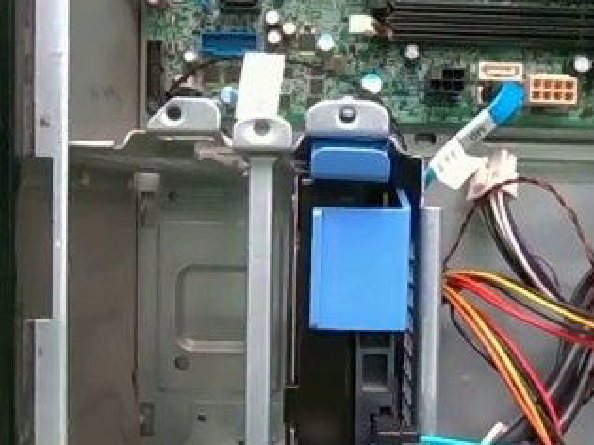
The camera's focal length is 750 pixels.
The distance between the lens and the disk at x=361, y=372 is 163 mm.
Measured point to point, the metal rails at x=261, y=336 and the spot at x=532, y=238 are 179 mm apart.
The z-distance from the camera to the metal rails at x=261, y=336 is 160 mm.
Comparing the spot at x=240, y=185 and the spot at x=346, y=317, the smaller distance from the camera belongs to the spot at x=346, y=317.
